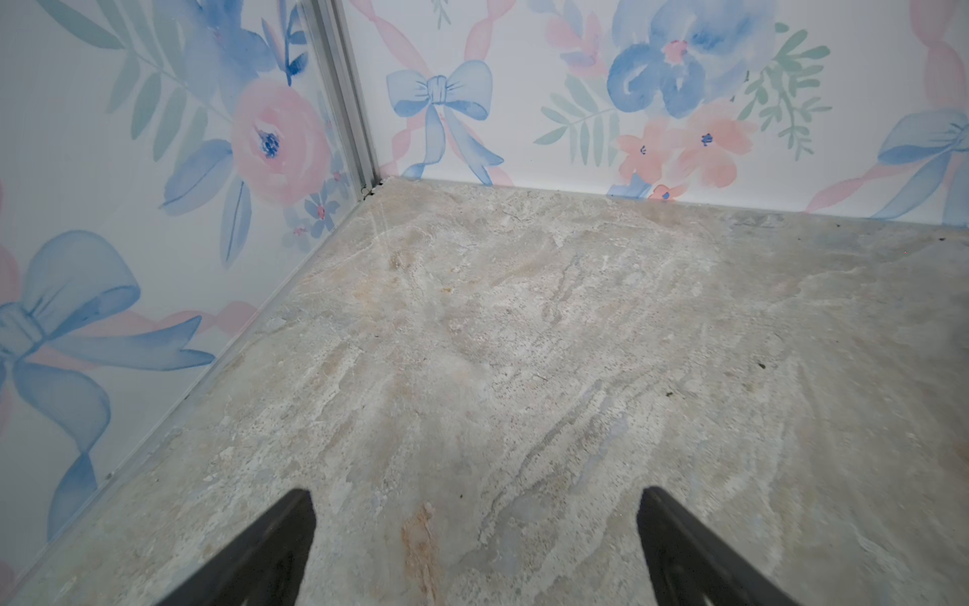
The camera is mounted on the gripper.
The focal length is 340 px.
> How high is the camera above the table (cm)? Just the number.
21.7
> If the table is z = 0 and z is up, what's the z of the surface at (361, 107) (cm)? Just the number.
7.5
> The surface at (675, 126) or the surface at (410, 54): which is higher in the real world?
surface at (410, 54)
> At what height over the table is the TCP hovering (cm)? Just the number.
11.4
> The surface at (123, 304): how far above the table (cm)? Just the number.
4.7
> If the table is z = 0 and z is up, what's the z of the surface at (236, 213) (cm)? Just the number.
4.7
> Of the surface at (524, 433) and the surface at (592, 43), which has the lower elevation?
surface at (524, 433)
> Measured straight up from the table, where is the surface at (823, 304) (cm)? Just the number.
0.0
